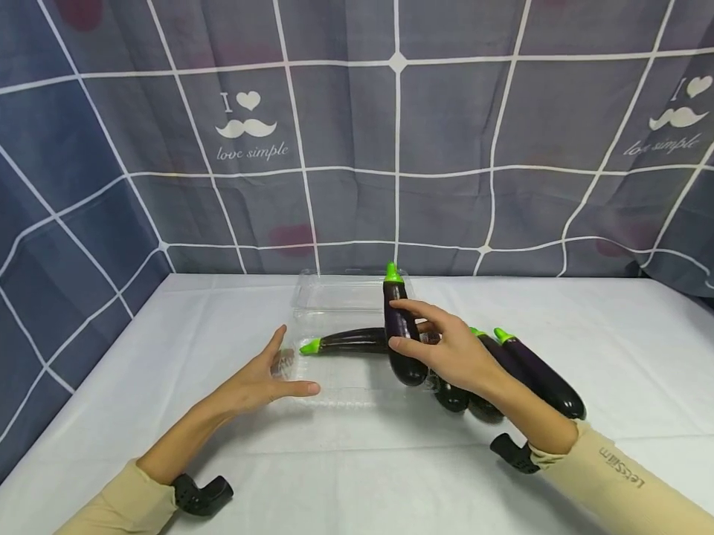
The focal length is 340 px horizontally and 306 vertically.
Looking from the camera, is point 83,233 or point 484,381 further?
point 83,233

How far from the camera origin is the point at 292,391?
40.1 centimetres

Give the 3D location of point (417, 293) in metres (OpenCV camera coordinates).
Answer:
(0.113, 0.054, 0.651)

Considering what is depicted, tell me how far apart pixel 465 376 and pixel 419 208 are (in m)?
0.34

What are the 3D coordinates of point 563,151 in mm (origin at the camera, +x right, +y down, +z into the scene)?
(306, -193, 534)

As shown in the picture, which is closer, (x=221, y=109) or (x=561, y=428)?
(x=561, y=428)

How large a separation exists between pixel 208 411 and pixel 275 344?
129 millimetres

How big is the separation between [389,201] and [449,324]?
29.4 centimetres

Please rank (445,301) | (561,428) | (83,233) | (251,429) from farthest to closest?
(445,301)
(83,233)
(251,429)
(561,428)

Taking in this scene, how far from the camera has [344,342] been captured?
52.3cm

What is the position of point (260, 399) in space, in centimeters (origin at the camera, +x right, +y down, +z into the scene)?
(-10.9, 16.5, 38.0)

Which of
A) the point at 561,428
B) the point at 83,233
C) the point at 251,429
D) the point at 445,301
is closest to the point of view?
the point at 561,428

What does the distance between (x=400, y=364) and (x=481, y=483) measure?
0.16 meters

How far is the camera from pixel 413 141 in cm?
50.6

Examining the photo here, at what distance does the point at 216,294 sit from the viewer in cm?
63.8

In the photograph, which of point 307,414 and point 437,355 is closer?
point 437,355

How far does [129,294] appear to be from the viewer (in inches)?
22.91

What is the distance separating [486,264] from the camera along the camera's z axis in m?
0.68

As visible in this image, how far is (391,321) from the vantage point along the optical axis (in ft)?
1.40

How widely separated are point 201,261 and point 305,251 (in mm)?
223

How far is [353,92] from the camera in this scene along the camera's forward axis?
47.3cm

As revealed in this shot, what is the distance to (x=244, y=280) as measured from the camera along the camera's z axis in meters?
0.69

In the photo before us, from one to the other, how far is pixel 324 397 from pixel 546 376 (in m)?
0.29
